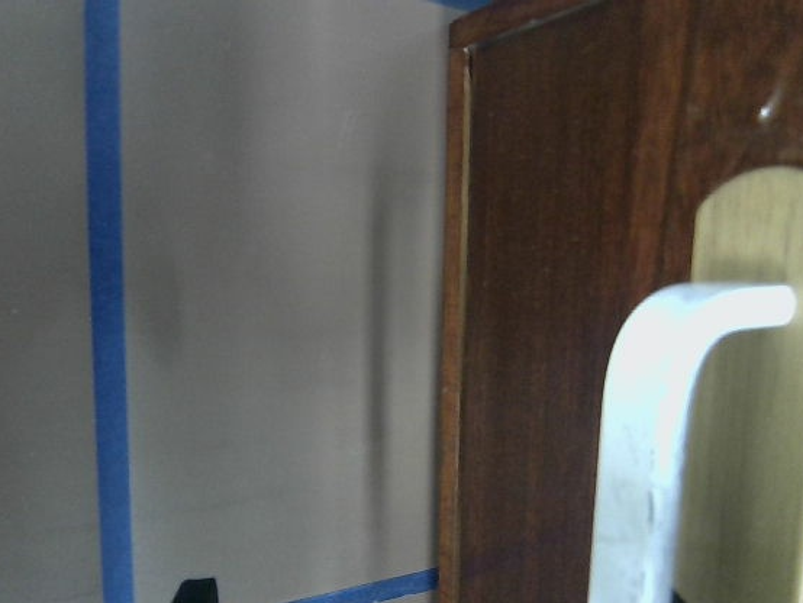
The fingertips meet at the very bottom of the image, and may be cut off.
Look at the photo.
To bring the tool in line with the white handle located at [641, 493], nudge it right.
